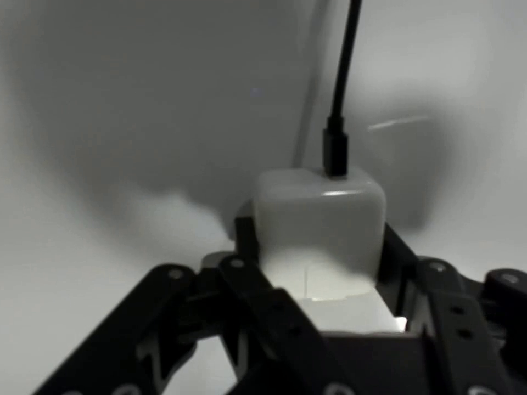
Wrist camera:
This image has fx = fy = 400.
From the image, the width of the white charger block at (x=318, y=213) is estimated at five centimetres.
